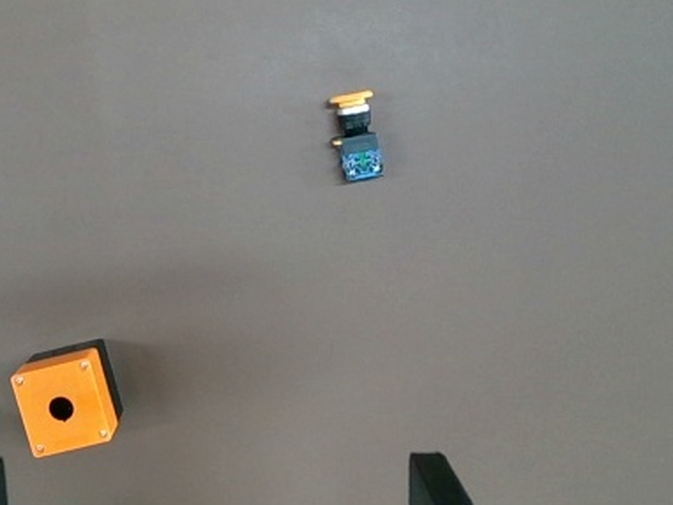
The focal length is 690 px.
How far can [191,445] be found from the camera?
66.0cm

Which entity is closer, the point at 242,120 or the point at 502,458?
the point at 242,120

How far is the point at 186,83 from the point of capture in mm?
604

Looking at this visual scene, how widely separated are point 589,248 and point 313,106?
29.1cm

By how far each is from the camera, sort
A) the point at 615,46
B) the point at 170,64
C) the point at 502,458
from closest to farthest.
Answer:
the point at 170,64 → the point at 615,46 → the point at 502,458

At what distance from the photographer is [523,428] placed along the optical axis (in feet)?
2.28

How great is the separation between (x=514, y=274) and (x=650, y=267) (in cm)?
12.9

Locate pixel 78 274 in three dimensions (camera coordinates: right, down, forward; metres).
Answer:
(-0.242, 0.021, 0.620)

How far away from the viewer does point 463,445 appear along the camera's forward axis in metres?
0.69

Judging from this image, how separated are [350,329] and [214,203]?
0.17 metres

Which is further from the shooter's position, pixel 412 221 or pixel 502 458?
pixel 502 458

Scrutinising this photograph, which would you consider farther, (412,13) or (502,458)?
(502,458)

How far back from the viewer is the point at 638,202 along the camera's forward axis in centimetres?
67.2

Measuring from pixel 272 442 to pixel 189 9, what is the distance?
415 millimetres

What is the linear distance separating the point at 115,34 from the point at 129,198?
0.15 meters

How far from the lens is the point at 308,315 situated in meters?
0.65

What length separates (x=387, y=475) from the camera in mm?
688

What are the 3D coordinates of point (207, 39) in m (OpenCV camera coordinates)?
(-0.117, -0.192, 0.600)

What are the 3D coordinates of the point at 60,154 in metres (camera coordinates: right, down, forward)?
(-0.253, -0.090, 0.600)

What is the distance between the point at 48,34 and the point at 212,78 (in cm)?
15.4

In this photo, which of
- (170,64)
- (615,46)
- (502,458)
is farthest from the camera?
(502,458)

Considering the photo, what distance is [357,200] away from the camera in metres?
0.64

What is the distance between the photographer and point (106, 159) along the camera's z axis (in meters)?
0.61
